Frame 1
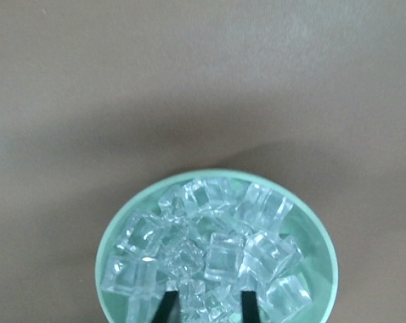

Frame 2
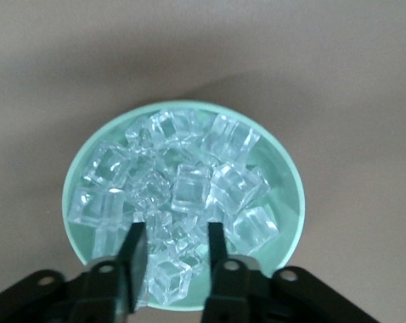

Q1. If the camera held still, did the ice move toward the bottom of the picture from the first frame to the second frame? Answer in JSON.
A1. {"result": "no"}

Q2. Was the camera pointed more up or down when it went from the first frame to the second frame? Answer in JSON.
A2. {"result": "down"}

